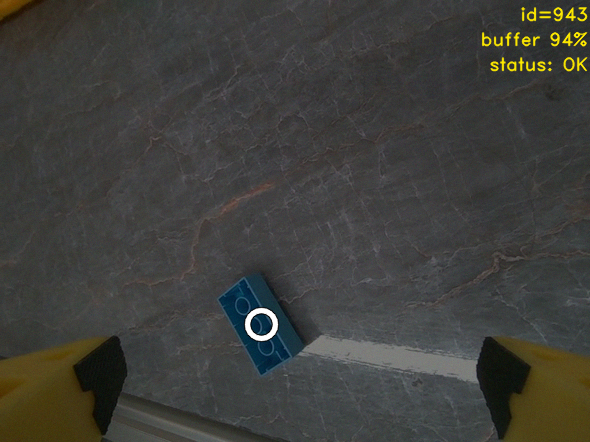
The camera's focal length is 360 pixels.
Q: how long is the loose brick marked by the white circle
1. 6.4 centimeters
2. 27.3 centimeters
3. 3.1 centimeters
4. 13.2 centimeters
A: 1
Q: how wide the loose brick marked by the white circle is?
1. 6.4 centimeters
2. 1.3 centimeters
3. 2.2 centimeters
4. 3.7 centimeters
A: 4
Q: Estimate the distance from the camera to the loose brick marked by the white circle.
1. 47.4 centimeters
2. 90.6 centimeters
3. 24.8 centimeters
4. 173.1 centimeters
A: 3
